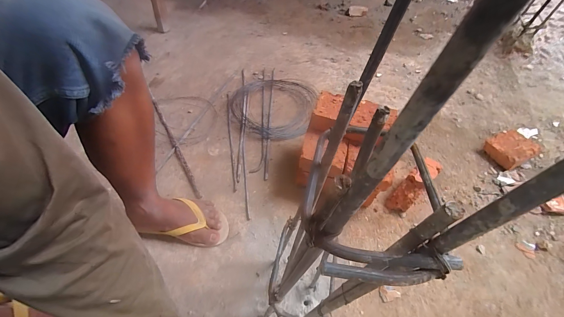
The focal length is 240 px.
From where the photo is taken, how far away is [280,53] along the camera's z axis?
111.4cm

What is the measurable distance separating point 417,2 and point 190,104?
1639 mm

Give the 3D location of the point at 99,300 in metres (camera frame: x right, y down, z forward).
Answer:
(-0.206, 0.160, 0.277)

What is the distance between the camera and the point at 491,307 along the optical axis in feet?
1.690

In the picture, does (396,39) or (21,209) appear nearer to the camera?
(21,209)

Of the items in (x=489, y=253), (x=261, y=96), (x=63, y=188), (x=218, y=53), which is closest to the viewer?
(x=63, y=188)

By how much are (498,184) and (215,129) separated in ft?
2.864

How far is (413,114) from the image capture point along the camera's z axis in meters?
0.068

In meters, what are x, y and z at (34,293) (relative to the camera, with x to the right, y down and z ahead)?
(-0.253, 0.138, 0.251)

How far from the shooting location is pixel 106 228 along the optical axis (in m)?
0.278

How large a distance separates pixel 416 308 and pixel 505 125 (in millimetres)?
744

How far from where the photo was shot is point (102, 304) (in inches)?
11.11

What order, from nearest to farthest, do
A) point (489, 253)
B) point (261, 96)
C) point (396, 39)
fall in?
point (489, 253) → point (261, 96) → point (396, 39)

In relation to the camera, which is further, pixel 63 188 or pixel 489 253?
pixel 489 253

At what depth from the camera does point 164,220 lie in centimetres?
53.5

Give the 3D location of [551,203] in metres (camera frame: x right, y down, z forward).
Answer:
(0.731, 0.122, 0.664)

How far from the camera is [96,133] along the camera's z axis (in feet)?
1.187

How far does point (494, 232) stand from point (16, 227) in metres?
0.875

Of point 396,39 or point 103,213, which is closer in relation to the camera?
point 103,213

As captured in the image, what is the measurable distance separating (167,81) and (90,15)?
28.49 inches

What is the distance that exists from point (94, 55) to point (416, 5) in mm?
1925

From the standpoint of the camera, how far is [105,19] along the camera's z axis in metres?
0.285

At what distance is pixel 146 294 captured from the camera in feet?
1.026
